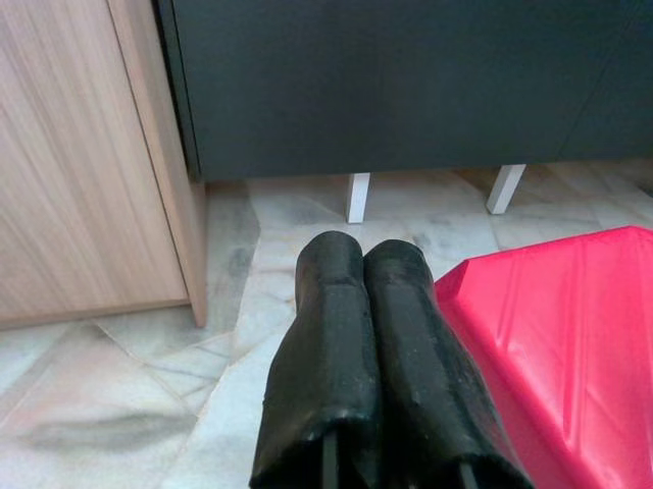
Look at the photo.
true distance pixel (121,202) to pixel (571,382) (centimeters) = 55
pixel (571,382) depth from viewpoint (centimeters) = 27
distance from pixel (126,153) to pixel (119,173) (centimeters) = 3
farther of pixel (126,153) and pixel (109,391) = pixel (109,391)
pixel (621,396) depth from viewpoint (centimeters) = 26
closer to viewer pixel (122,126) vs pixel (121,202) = pixel (122,126)
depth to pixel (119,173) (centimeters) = 53
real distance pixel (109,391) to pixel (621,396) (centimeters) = 72
